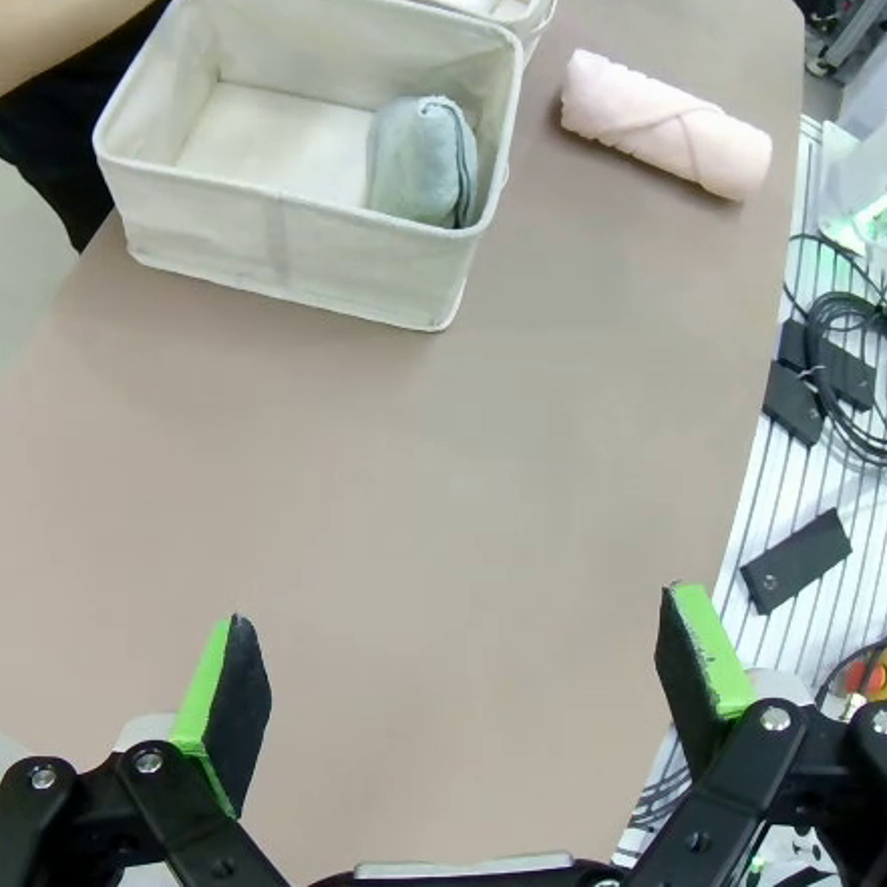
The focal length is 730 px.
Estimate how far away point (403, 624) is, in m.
0.514
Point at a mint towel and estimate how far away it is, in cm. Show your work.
Position in the image: (427, 151)
Opposite edges: (370, 157), (475, 163)
Size in the image = √((475 - 370)² + (163 - 157)²) = 105 px
Actual size ≈ 7.4 cm
Depth = focal length · actual size / size in the image = 730 · 7.4 / 105 = 51.4 cm
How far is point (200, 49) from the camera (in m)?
0.573
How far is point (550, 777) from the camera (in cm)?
48.8
